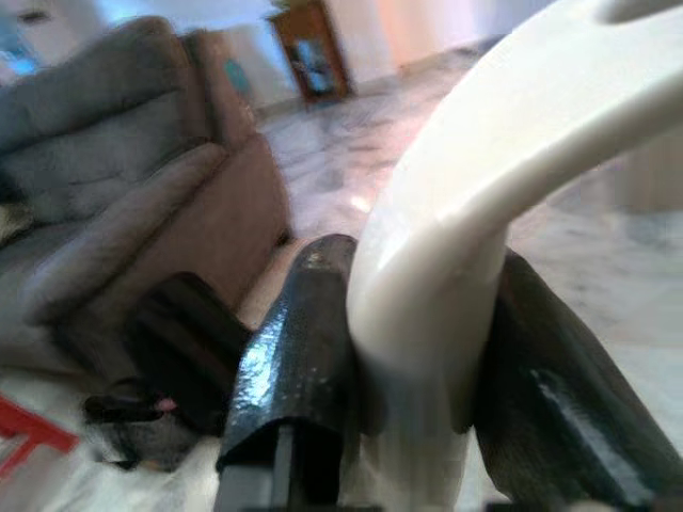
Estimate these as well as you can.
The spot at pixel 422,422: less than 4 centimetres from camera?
No
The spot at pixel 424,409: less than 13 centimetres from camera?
Yes
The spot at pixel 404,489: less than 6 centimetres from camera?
No
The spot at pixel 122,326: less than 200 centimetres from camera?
Yes
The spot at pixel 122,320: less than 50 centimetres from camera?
No
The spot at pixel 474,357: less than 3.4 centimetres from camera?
No
